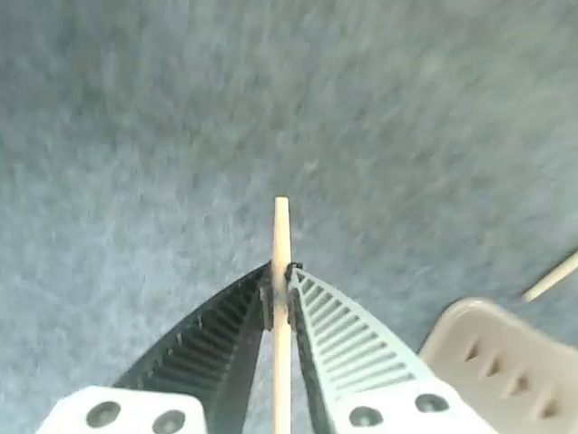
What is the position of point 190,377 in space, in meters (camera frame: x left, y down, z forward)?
(0.021, 0.034, 0.087)

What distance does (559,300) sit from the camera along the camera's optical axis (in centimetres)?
22.5

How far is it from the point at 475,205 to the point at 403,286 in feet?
0.19

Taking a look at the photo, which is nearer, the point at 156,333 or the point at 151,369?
the point at 151,369

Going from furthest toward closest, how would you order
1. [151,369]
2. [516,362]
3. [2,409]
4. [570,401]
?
[2,409] → [516,362] → [570,401] → [151,369]

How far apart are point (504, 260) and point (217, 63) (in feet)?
0.59

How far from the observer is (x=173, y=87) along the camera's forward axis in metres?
0.20

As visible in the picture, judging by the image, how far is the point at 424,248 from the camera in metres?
0.21

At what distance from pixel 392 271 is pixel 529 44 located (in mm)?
139

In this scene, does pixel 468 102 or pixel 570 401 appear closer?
pixel 570 401

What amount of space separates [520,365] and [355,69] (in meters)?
0.15

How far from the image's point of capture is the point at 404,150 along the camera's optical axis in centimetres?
21.1

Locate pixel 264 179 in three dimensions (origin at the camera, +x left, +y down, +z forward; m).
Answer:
(0.012, -0.019, 0.203)

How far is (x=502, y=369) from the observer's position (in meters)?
0.16

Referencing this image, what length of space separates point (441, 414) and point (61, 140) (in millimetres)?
191

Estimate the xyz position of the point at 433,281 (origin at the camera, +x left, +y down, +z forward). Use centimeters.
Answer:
(-7.6, 3.4, 21.6)

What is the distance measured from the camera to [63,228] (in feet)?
0.63

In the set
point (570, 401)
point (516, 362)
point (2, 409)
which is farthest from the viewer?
point (2, 409)

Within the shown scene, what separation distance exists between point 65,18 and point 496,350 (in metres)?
0.24

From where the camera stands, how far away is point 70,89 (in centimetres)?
19.0

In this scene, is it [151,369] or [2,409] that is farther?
[2,409]

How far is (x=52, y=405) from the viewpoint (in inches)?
7.60

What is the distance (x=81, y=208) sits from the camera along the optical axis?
0.19 metres
